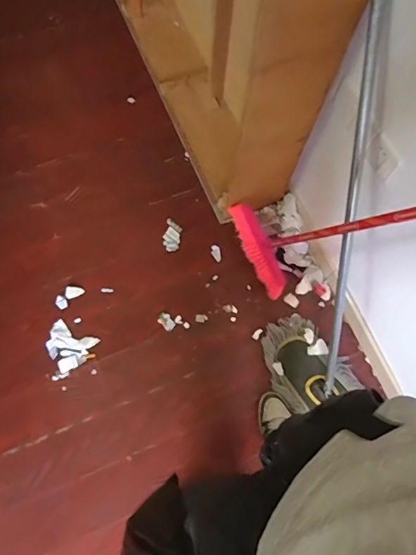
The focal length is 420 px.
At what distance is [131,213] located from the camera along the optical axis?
4.767 feet

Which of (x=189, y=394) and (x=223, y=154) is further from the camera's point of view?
(x=223, y=154)

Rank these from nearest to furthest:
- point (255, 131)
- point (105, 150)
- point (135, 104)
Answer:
1. point (255, 131)
2. point (105, 150)
3. point (135, 104)

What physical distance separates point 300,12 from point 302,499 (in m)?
0.838

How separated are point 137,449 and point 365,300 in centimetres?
79.9

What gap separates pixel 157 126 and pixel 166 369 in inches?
35.35

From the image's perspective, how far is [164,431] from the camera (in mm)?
1244

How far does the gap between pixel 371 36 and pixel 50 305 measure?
1.135 meters

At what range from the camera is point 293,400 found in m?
1.283

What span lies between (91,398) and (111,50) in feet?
6.689

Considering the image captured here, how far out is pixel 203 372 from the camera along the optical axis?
1298 mm

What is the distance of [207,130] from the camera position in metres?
1.530

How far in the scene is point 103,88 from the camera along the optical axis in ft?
8.240

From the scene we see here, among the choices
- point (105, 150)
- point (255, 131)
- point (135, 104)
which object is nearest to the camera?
point (255, 131)

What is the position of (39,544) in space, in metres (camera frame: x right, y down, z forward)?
(-0.438, 0.695, 1.097)

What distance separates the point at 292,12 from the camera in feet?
2.664

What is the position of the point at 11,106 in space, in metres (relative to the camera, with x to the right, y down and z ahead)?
(-0.697, -0.607, 1.498)

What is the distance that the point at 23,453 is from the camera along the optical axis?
119.8cm

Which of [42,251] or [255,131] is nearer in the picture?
[255,131]

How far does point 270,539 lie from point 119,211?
1.203 metres

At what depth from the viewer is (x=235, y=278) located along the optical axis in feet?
4.618

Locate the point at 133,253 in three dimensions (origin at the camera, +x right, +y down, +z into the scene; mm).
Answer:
(-253, -82, 1428)

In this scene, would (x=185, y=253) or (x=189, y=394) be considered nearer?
(x=189, y=394)
